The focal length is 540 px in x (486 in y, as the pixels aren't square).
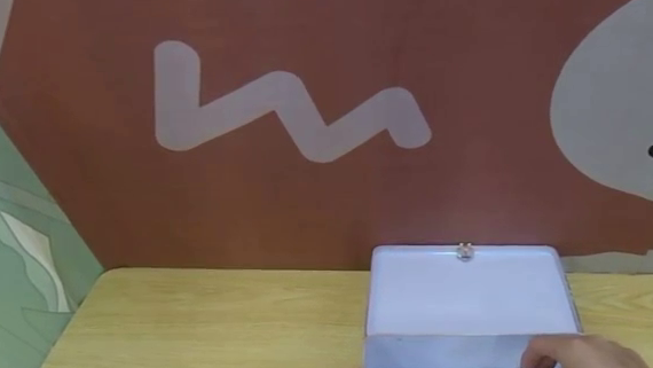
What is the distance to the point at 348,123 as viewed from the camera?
597mm

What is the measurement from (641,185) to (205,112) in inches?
19.20

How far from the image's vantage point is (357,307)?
0.71 m

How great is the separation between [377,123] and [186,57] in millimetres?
192

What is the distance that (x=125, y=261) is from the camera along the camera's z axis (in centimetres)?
81.8

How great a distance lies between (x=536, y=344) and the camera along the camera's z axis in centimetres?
43.5

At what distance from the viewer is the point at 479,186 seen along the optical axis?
632 mm

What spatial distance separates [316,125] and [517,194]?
0.815 feet

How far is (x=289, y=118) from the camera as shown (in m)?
0.60

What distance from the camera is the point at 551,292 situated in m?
0.61

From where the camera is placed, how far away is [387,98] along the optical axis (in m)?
0.57

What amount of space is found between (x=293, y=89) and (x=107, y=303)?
0.43 m

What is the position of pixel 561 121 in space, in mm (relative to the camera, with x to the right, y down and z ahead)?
(248, -77, 559)

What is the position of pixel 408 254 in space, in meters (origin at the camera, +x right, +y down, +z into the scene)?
(0.108, 0.102, 0.711)

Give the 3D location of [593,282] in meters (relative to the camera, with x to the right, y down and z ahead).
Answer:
(0.356, 0.142, 0.666)

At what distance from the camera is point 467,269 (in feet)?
2.20

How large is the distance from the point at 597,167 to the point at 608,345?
266mm

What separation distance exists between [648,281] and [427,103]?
40.9 centimetres
